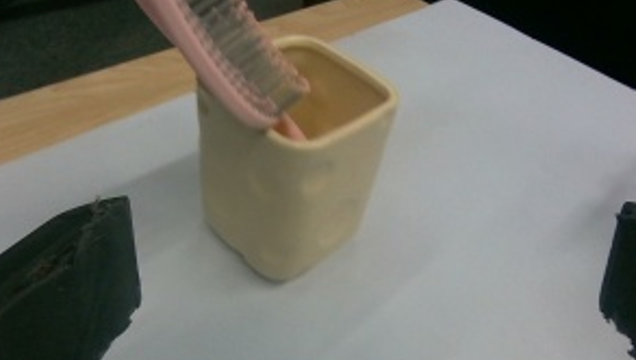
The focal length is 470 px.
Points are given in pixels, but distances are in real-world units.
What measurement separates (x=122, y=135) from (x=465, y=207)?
0.261 m

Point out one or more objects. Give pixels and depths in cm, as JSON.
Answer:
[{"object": "comb", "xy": [213, 22], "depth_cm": 16.4}, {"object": "cup", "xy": [296, 161], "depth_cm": 20.9}]

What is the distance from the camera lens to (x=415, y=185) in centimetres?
36.0

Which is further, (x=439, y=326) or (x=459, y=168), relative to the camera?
(x=459, y=168)

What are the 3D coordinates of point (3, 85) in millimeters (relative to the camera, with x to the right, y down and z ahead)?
(-896, -268, 1358)

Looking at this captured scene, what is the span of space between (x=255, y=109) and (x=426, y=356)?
17.0 cm

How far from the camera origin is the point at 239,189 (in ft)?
0.802

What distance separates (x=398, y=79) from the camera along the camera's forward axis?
46.8cm

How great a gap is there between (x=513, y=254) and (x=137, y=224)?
25.2cm

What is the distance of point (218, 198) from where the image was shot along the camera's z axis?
26.6cm

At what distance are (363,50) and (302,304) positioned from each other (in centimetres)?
31.0

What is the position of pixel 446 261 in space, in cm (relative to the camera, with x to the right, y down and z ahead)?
(8.5, 5.4, 31.1)

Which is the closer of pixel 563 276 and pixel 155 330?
pixel 155 330

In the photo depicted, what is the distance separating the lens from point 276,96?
0.635 feet

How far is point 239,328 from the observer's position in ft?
0.843

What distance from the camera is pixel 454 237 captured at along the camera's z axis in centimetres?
32.8

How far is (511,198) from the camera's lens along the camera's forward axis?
1.201 ft

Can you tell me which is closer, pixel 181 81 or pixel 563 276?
pixel 563 276
